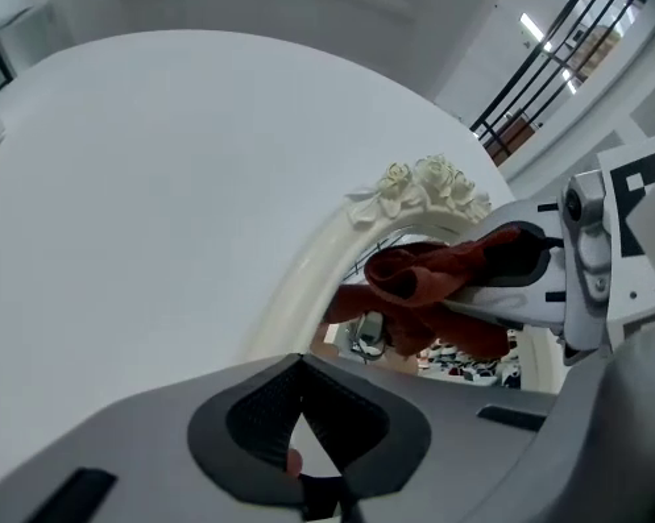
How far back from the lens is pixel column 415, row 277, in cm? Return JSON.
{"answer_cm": 11.3}
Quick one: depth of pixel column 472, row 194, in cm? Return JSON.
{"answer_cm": 24.0}
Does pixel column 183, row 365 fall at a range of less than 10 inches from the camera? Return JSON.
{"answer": true}
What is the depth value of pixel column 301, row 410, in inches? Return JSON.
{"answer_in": 3.9}
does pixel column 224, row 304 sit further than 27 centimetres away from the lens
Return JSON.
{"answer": false}
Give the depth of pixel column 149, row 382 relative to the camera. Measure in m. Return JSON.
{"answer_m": 0.089}
